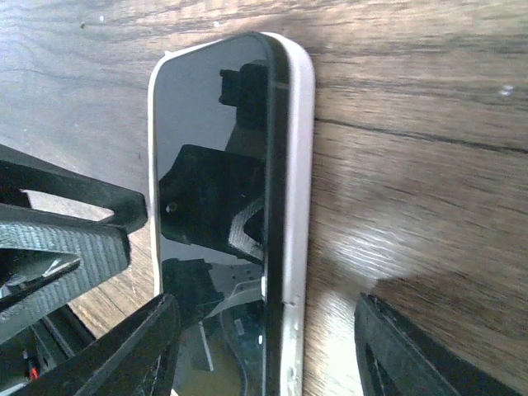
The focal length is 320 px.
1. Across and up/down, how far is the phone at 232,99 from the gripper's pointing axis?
left: 1.1 cm, up: 5.7 cm
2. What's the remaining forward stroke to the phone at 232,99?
3.0 cm
